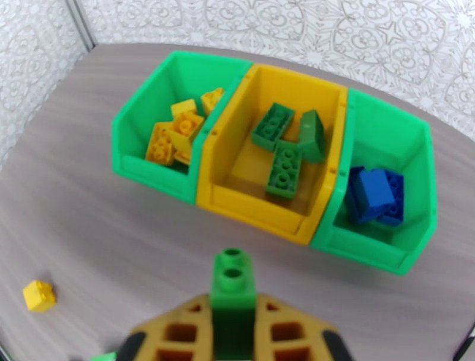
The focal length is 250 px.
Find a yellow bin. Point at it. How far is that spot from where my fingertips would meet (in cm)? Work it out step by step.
Where the fingertips would meet: pixel (241, 305), depth ≈ 9.0 cm
Yellow bin: pixel (234, 170), depth ≈ 29.9 cm
Ahead = object depth − fingertip depth = 29.9 − 9.0 = 20.9 cm
Right of the fingertips ≈ -0.4 cm
Down from the fingertips ≈ -6.4 cm
Total distance = √(ahead² + right² + down²) = √(20.9² + (-0.4)² + (-6.4)²) = 21.9 cm
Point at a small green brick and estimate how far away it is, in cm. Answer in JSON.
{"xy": [312, 132], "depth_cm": 26.9}
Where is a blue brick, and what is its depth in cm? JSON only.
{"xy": [393, 217], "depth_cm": 24.4}
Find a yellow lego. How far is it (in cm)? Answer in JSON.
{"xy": [41, 297], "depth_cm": 20.4}
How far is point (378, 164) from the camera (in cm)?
29.3
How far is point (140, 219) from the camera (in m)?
0.282
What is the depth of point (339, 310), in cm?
22.1
